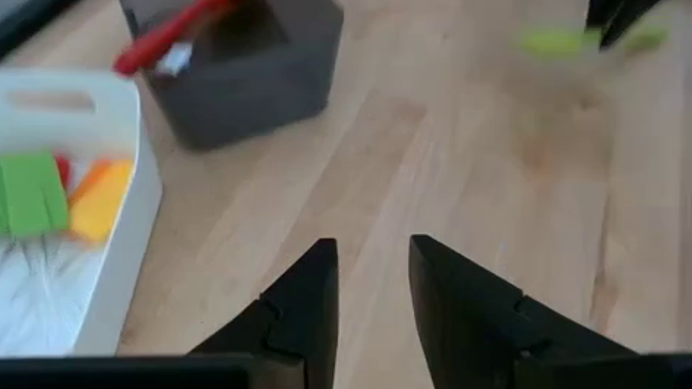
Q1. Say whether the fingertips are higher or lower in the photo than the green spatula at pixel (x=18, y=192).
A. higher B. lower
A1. B

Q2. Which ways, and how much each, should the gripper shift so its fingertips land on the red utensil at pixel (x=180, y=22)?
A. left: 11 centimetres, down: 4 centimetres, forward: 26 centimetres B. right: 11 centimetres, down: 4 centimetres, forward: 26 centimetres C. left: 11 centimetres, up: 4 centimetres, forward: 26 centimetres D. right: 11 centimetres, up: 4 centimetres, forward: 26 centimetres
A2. C

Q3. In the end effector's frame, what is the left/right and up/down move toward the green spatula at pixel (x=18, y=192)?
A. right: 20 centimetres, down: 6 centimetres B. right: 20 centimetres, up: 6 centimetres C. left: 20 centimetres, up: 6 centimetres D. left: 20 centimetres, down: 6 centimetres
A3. D

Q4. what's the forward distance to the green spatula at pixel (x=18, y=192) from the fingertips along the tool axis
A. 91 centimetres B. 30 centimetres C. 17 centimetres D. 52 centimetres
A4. C

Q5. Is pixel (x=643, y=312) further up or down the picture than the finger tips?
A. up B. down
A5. B

